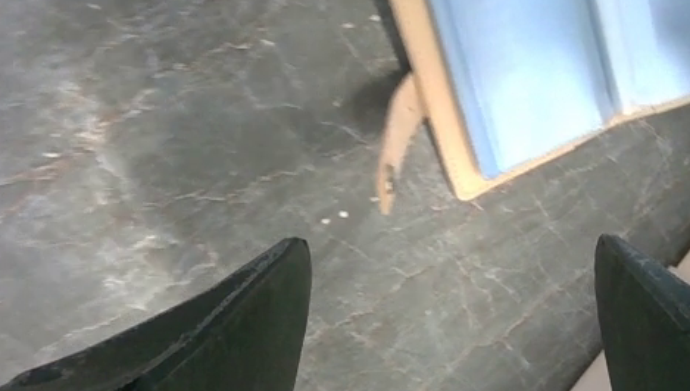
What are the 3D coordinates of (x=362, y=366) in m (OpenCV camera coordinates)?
(0.009, 0.074, 0.282)

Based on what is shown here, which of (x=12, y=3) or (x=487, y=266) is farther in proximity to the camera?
(x=487, y=266)

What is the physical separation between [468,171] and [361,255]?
0.056 meters

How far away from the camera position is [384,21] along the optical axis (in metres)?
0.240

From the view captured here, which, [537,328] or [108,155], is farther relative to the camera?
[537,328]

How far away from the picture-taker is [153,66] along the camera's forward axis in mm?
228

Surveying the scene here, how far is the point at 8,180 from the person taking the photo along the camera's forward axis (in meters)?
0.229

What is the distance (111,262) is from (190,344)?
0.165 meters

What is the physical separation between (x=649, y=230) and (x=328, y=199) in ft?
0.539

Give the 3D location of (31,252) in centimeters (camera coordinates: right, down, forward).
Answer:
(-10.4, 1.9, 23.7)

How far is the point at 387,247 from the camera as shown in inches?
10.54

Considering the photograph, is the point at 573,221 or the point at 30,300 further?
the point at 573,221

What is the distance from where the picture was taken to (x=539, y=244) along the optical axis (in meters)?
0.286

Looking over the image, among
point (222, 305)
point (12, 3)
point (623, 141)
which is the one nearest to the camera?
point (222, 305)

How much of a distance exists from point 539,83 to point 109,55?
6.17 inches

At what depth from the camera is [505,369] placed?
30.2cm

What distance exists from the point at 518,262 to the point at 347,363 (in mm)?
88

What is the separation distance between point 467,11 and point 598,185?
0.111m

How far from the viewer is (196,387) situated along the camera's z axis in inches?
3.51

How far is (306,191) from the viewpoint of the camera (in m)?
0.253

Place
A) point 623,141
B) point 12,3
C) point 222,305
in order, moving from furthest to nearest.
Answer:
point 623,141 → point 12,3 → point 222,305

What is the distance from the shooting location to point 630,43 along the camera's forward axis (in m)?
0.252

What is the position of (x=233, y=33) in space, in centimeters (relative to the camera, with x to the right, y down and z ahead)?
(-3.8, -5.7, 23.0)
